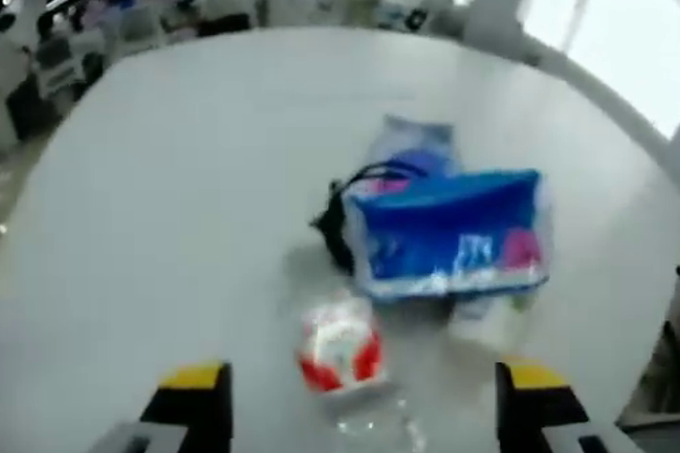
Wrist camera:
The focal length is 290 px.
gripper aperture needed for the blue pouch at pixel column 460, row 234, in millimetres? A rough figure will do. 75 millimeters
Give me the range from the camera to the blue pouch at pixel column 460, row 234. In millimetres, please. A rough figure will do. 184 millimeters
